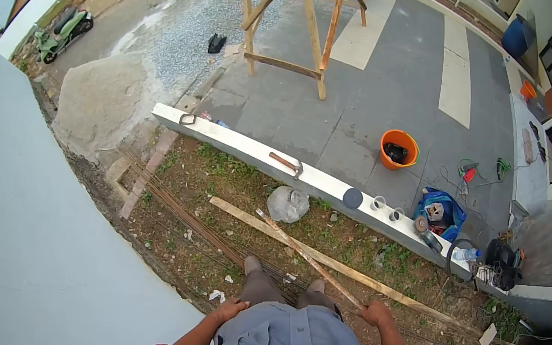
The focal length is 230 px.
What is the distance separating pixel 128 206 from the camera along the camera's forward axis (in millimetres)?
1538

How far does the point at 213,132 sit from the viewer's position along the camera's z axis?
1.377 m

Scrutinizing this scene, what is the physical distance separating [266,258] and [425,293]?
1194 mm

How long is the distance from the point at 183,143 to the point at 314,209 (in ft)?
3.534

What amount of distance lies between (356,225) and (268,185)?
646 millimetres

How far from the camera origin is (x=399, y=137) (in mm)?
1481

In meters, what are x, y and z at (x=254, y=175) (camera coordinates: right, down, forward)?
(-0.141, 0.019, 1.545)

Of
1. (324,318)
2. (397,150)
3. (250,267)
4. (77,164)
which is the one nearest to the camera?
(324,318)

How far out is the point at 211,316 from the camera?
0.523 meters

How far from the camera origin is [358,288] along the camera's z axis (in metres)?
1.299

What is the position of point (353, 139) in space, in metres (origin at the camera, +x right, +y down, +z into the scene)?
(0.595, -0.263, 1.721)

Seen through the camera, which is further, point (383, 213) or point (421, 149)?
point (421, 149)

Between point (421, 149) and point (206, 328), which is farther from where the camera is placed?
point (421, 149)

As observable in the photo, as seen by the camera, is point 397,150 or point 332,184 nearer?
point 332,184

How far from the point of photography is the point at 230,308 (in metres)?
0.582

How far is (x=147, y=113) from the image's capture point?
2100 millimetres

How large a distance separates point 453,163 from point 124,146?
10.039ft

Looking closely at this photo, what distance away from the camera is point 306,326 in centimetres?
32.2

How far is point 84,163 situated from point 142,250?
1.302m

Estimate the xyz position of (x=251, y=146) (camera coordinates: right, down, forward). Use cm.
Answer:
(-14.4, -15.8, 137.0)

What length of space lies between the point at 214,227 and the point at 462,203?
1955 mm

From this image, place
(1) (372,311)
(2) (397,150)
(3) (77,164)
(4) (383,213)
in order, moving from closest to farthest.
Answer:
(1) (372,311)
(4) (383,213)
(2) (397,150)
(3) (77,164)

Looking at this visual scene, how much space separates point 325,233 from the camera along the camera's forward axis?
4.750 feet
